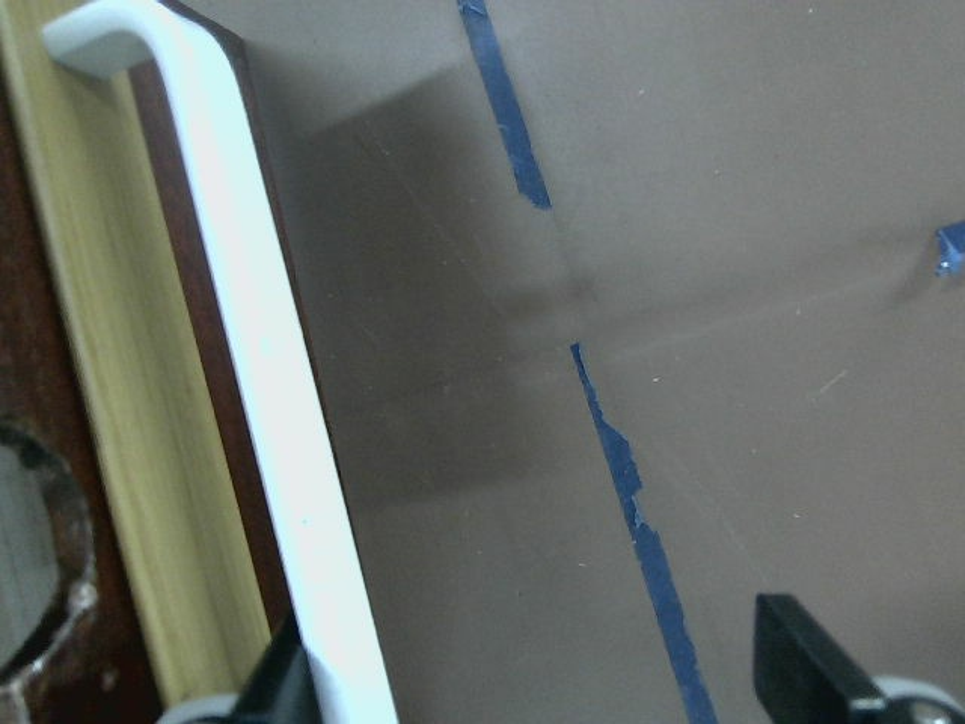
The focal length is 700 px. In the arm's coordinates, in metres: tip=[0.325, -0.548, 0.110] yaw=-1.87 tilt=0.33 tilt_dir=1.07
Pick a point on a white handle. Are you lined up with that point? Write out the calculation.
White handle: at (106, 36)
Going straight down, the gripper lands at: (611, 506)
Error right in the image: about -0.089 m
Error up in the image: about 0.133 m
Image right, in the arm's axes = (cos(yaw), sin(yaw)) = (cos(-1.87), sin(-1.87)) = (-0.295, -0.956)
Image up, in the arm's axes = (-sin(yaw), cos(yaw)) = (0.956, -0.295)
Move = error right * image right + error up * image up = -0.089 * (-0.295, -0.956) + 0.133 * (0.956, -0.295) = (0.153, 0.046) m
Target = tip + move = (0.325, -0.548) + (0.153, 0.046) = (0.478, -0.502) m
Distance to move = sqrt(0.153^2 + 0.046^2) = 0.160 m
Lined up (within 0.02 m)? 0.160 >= 0.02, so no
